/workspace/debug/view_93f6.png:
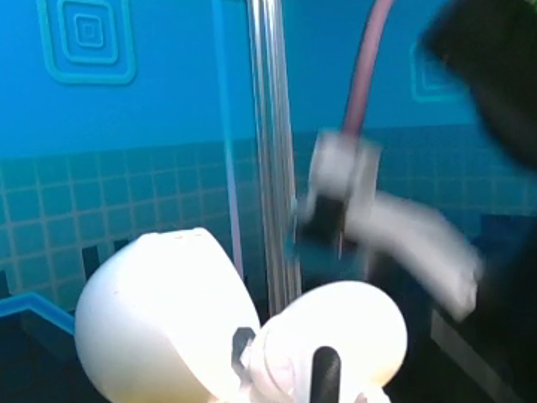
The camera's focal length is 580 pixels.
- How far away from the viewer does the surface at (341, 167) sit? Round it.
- 8 in
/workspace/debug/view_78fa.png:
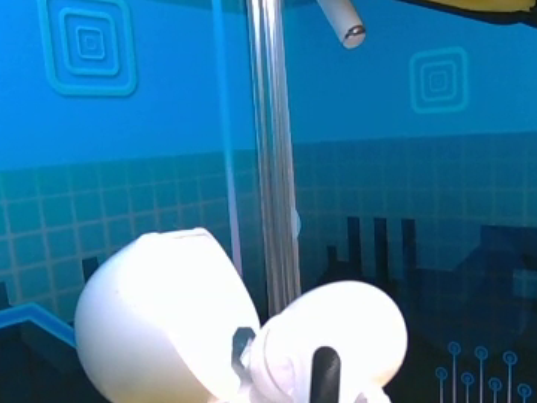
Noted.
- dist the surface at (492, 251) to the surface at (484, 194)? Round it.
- 3 in
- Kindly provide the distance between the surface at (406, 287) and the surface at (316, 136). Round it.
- 10 in
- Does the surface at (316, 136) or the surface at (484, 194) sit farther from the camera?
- The surface at (316, 136)
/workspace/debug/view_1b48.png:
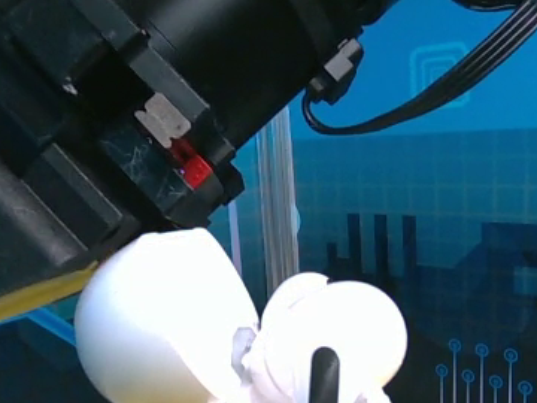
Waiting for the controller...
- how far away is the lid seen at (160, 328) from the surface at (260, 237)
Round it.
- 32 in
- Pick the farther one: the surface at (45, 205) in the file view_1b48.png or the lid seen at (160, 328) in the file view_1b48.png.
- The surface at (45, 205) in the file view_1b48.png
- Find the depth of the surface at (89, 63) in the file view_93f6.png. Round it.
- 27 in
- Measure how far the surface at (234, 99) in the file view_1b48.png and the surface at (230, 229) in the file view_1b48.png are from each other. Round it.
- 28 in
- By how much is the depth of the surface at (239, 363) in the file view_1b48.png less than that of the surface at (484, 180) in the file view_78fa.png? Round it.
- 25 in
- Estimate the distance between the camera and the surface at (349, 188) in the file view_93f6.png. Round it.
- 8 in
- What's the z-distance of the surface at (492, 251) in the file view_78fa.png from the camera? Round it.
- 27 in
